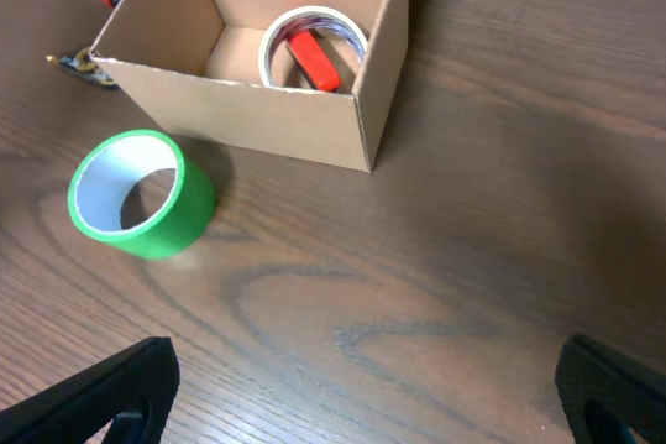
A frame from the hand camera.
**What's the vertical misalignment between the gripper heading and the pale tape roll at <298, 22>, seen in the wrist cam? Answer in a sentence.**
On the wrist cam picture, the pale tape roll at <298, 22> is away from where the fingers aim, vertically, by 8.2 cm up.

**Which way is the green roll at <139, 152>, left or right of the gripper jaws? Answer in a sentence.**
The green roll at <139, 152> is positioned to the gripper's left.

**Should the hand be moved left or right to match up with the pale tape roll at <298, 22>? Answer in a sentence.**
For alignment with the pale tape roll at <298, 22>, the direction of travel is left.

